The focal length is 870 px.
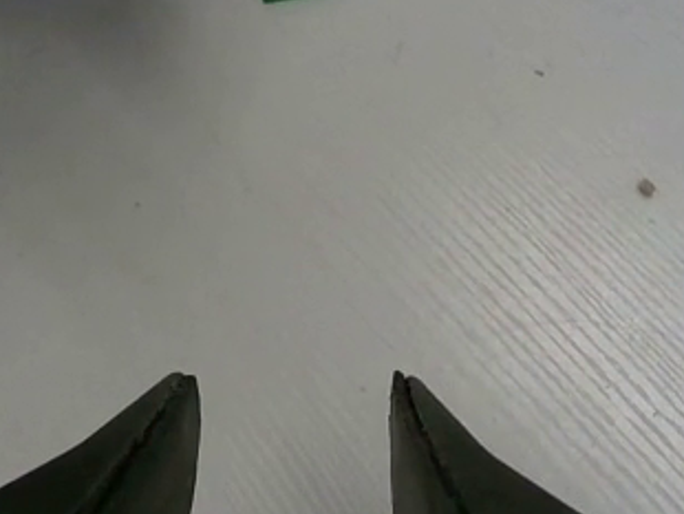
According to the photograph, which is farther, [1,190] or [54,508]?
[1,190]

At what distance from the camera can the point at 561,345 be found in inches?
10.99

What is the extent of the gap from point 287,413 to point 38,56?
0.634 ft

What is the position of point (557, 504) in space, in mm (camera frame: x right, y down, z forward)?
(23, 26, 92)

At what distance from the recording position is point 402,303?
298 millimetres

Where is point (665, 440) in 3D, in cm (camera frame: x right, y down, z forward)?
(9.9, 5.6, 26.2)

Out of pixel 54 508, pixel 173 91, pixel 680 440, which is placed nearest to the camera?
pixel 54 508

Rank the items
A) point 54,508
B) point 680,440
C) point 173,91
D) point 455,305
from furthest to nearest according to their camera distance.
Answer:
point 173,91 > point 455,305 > point 680,440 > point 54,508

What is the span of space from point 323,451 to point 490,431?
5.7 centimetres

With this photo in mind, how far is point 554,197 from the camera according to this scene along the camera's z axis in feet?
0.959

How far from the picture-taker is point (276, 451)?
0.971 feet

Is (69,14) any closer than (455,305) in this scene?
No

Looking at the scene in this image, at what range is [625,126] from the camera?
0.292m

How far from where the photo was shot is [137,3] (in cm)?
36.4

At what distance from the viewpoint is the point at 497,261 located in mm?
292

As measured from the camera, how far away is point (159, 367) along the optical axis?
1.041ft

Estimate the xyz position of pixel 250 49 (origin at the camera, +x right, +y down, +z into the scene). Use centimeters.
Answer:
(-3.6, -8.1, 34.2)

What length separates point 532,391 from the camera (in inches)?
10.93

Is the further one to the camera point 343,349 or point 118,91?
point 118,91

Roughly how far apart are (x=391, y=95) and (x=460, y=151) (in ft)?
0.113

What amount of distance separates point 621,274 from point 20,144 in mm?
245

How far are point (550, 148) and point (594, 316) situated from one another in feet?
0.196

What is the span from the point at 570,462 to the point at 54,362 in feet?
0.638
